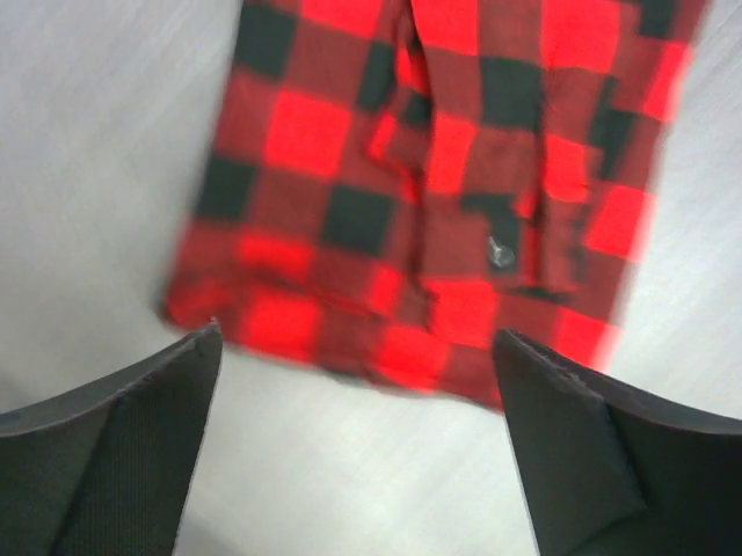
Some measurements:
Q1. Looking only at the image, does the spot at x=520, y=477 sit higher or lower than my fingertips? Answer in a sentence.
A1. The spot at x=520, y=477 is lower in the image.

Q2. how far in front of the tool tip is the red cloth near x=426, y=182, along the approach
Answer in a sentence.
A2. Looking down the gripper's axis, the fingertips are behind the red cloth near x=426, y=182 by 11.3 cm.

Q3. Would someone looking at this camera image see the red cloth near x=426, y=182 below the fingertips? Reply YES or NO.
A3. NO.

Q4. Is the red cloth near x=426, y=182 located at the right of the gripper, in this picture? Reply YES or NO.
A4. YES

